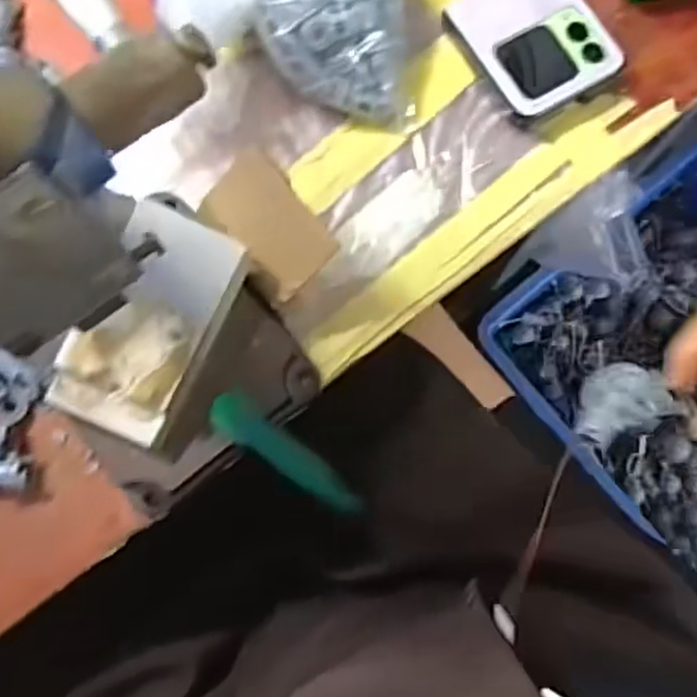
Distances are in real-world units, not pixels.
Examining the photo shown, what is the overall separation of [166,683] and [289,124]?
341mm

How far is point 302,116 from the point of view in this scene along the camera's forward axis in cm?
43.8

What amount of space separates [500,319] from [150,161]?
0.51 meters

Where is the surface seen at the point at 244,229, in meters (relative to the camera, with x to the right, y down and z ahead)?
(-0.053, -0.063, 0.386)

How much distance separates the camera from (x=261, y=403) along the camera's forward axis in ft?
1.23

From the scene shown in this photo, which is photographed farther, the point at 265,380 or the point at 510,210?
the point at 510,210

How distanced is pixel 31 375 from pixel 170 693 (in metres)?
0.21

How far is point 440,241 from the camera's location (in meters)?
0.42

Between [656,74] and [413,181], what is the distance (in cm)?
17.3

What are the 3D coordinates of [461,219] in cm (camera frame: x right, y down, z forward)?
(6.7, -7.7, 42.5)

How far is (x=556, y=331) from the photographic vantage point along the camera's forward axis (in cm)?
93.3

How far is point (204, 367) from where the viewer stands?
0.38 metres

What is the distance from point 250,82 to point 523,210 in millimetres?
180

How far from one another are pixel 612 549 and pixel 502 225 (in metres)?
0.20

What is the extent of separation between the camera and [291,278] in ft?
1.26

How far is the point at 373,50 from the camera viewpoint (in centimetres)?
41.4

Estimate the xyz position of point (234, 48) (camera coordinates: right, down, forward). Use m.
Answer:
(-0.067, -0.179, 0.431)

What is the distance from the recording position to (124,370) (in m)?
0.36

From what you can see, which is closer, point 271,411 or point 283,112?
point 271,411

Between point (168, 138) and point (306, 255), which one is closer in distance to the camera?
point (306, 255)

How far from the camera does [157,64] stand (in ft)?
0.74
